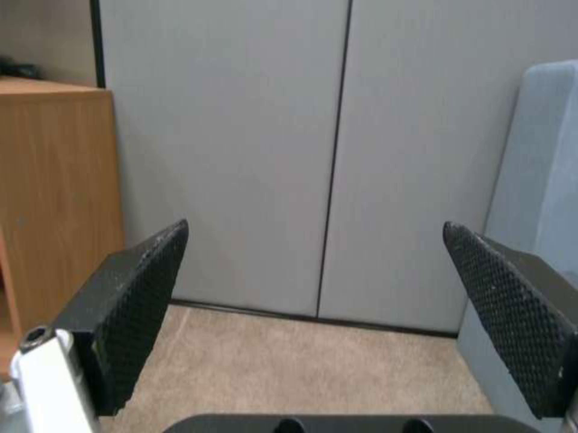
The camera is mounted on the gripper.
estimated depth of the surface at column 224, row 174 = 0.736 m
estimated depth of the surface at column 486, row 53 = 0.627 m
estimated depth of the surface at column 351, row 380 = 0.692 m
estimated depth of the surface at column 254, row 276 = 0.818 m
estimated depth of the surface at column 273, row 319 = 0.838 m
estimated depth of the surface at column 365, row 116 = 0.681 m
